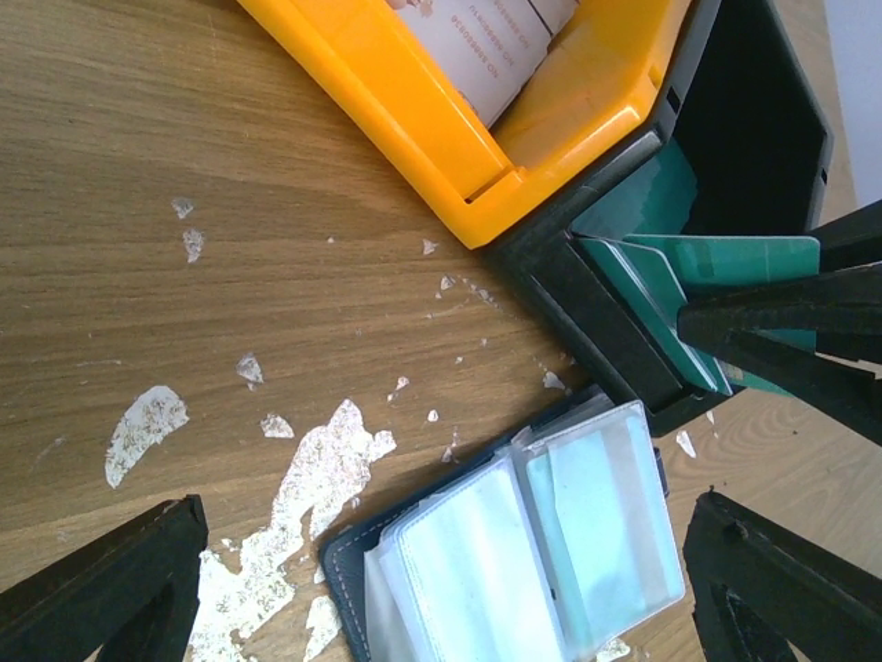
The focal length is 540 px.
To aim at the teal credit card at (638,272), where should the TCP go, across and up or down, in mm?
Right by 66 mm; up by 14 mm

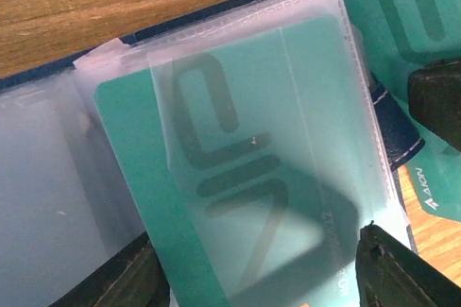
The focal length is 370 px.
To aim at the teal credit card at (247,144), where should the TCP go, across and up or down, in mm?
Left by 4 mm; up by 30 mm

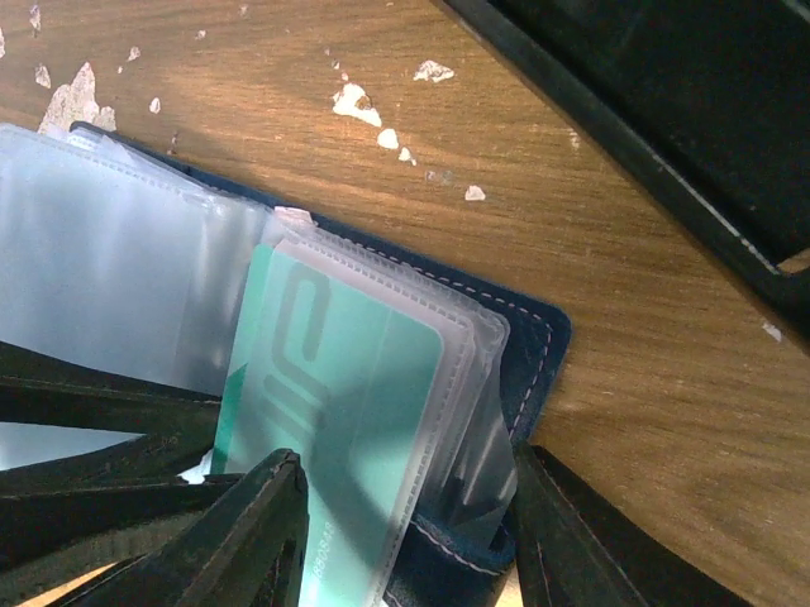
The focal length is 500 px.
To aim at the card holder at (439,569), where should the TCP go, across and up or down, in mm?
Right by 5 mm; down by 9 mm

